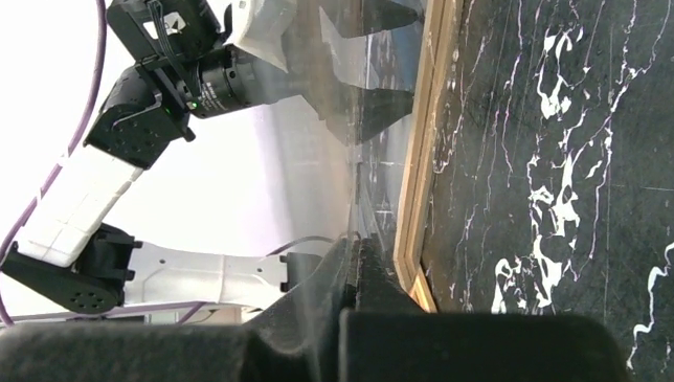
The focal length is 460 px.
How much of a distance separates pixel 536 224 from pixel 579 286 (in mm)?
43

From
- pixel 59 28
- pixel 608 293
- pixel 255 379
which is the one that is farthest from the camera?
pixel 59 28

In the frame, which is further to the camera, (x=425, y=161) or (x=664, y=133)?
(x=425, y=161)

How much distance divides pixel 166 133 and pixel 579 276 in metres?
0.34

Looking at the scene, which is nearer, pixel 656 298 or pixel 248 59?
pixel 656 298

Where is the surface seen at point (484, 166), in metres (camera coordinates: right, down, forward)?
(0.097, -0.016, 0.292)

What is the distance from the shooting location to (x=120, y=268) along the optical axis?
1.809 feet

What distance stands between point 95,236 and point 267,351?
0.58 metres

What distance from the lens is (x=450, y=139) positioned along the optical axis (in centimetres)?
35.3

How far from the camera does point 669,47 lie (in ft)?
0.46

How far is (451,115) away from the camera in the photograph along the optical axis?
34.7cm

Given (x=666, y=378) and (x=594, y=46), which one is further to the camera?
(x=594, y=46)

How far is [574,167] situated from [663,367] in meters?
0.09

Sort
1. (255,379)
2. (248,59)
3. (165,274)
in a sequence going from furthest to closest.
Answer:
(165,274), (248,59), (255,379)

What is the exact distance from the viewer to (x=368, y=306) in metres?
0.09

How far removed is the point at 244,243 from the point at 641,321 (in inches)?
34.26

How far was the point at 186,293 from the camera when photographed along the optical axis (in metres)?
0.58

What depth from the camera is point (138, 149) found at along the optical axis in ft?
1.37

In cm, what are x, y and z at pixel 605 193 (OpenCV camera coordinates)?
(10.9, 0.1, 17.5)

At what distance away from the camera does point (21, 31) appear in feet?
2.44

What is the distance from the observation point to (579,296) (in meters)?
0.20

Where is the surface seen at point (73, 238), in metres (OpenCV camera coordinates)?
(-0.269, 0.048, 0.486)

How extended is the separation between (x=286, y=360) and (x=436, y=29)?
1.175ft
